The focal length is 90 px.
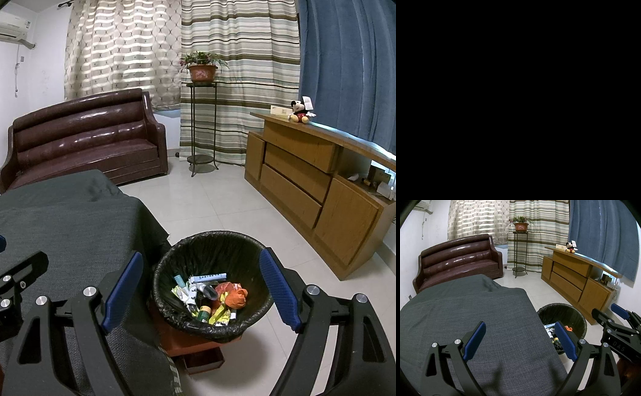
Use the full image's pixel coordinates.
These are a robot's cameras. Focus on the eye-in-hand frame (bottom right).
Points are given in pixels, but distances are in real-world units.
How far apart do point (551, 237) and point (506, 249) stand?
1.10m

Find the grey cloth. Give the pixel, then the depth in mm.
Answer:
(467, 308), 259 mm

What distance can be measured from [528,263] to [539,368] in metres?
2.11

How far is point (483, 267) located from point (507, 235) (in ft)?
3.47

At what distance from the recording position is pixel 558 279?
4.441ft

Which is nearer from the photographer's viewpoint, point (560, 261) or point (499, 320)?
point (499, 320)

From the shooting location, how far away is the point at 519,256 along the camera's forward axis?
197.2cm

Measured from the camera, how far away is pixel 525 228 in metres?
1.37

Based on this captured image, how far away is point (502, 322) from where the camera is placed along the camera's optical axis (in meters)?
0.23

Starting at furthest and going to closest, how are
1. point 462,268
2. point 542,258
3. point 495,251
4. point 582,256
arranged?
point 542,258, point 495,251, point 462,268, point 582,256

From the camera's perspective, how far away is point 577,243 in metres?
1.24

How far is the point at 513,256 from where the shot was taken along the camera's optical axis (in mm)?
2054

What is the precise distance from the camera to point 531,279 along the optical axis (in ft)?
5.95

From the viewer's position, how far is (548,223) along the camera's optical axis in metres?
1.40

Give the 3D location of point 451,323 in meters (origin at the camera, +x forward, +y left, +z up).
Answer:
(0.203, 0.200, -0.074)

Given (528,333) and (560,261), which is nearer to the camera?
(528,333)

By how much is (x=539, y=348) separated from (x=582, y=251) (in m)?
1.72

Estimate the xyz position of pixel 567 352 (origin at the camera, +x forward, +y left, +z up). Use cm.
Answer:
(6.9, -4.4, -5.2)
